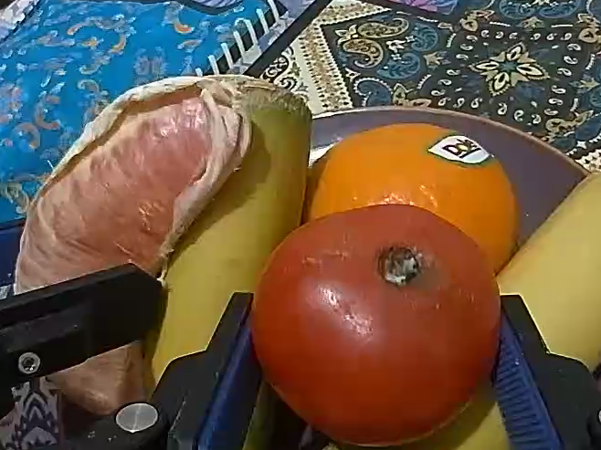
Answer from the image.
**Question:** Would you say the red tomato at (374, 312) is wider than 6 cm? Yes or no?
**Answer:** no

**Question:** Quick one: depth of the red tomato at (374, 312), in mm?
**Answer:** 91 mm or so.

